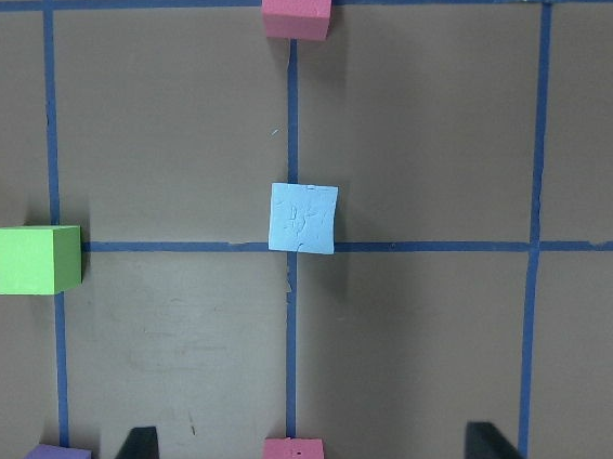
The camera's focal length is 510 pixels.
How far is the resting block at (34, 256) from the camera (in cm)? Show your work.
Actual size: about 6.0 cm
Edges: (34, 226), (34, 293)
Apparent size = 293 - 226 = 67 px
Depth = focal length * actual size / apparent size = 510 * 6.0 / 67 = 45.7 cm
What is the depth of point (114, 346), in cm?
52.3
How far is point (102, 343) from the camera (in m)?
0.523
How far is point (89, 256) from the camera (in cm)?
51.4
